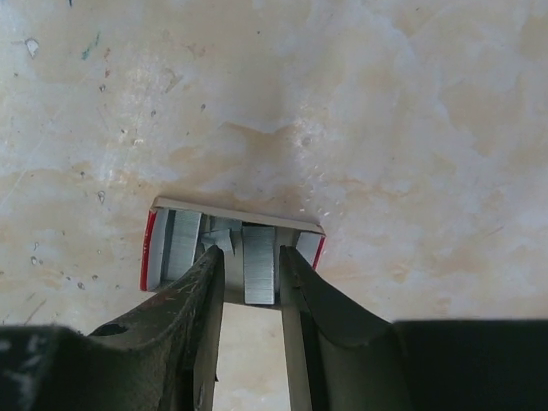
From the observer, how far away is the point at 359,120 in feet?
0.485

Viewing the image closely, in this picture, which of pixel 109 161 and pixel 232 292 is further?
pixel 232 292

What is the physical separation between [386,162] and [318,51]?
0.050 m

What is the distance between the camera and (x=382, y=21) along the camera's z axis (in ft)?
0.446

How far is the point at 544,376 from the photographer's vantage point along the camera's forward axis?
0.106ft

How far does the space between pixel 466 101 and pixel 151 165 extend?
0.122 m

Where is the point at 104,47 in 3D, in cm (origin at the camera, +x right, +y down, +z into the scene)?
(-5.8, -5.4, 13.1)

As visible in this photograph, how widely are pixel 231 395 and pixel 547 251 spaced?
0.528ft

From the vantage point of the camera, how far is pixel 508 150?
0.517ft

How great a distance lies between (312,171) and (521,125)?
84 mm

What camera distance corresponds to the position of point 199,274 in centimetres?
10.9

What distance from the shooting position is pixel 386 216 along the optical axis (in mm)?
164

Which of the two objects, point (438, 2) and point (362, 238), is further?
point (362, 238)

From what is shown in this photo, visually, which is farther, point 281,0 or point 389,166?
point 389,166

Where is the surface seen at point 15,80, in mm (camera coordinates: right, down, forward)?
(-90, -43, 132)

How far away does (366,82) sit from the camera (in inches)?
5.63

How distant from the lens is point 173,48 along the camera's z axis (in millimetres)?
133

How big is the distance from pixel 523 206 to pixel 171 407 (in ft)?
0.539

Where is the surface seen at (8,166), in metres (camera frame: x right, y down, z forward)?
(-0.099, -0.015, 0.142)

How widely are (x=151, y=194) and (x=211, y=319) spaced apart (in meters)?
0.068

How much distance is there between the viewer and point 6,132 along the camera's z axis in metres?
0.138
